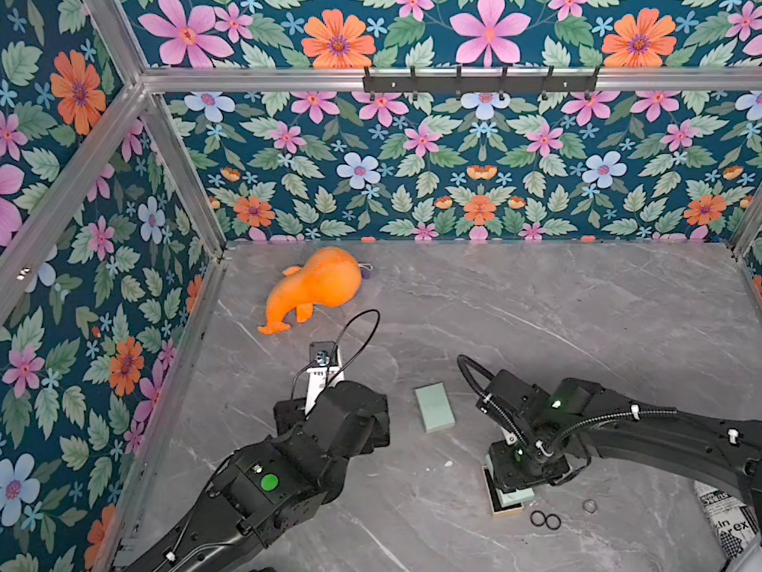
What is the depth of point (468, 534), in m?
0.845
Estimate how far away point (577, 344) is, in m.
1.062
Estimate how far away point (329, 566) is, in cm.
81.3
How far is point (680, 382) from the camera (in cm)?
101.4
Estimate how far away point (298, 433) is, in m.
0.558
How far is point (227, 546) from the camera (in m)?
0.469
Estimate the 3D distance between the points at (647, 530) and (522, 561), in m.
0.203
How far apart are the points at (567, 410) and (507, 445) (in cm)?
18.8
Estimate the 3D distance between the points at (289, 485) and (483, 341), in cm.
60.4
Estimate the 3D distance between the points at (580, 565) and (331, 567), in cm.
37.0
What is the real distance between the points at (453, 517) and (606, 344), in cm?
44.5
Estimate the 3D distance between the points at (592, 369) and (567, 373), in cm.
4.9
